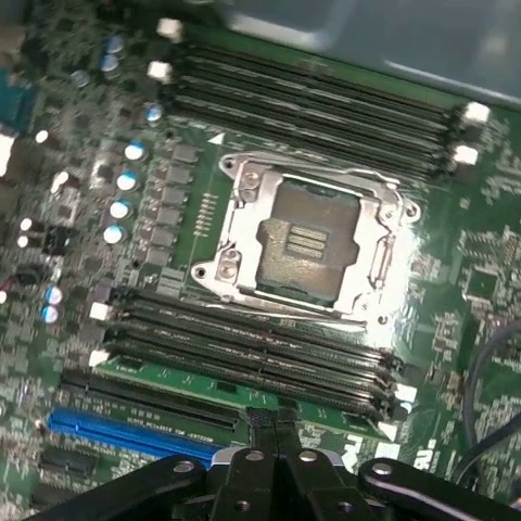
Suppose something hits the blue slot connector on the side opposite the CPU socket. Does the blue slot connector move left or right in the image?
right
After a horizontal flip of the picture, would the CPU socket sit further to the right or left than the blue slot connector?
left
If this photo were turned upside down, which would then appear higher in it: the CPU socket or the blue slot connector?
the blue slot connector
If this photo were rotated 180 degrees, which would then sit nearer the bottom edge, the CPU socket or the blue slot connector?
the CPU socket
